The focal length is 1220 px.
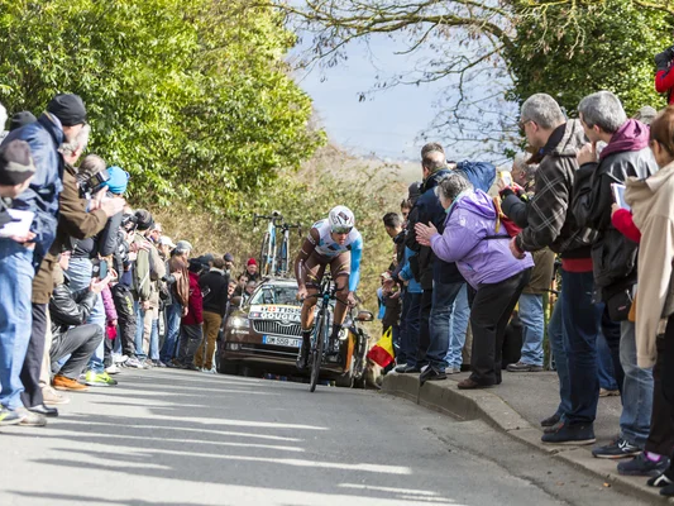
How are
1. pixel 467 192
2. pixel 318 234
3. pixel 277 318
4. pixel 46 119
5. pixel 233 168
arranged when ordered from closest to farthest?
pixel 46 119 < pixel 467 192 < pixel 318 234 < pixel 277 318 < pixel 233 168

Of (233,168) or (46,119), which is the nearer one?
(46,119)

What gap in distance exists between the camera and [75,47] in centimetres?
3173

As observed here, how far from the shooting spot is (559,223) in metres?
8.22

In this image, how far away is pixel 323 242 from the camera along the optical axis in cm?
1462

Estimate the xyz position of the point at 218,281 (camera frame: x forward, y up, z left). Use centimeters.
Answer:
(2307, -54, 225)

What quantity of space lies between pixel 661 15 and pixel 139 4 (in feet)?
54.6

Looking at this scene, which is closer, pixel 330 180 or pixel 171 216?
pixel 171 216

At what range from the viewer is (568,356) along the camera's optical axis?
8.39 m

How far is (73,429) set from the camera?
8569mm

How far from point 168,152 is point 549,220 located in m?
29.3

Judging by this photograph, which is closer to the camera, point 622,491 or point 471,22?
point 622,491

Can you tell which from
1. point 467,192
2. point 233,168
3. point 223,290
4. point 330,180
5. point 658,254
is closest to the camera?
point 658,254

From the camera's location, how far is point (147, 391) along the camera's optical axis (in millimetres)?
12570

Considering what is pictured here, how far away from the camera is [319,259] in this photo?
1495 centimetres

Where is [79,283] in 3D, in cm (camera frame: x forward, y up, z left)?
(1137, -29, 240)

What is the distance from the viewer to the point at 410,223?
1303 centimetres

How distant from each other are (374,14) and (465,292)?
400 inches

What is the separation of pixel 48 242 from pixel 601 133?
3.86m

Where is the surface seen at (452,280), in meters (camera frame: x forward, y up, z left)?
(12.23, -0.27, -1.16)

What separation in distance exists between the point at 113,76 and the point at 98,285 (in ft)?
69.9

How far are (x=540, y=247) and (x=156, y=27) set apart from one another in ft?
90.5

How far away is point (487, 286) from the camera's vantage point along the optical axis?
36.1 ft
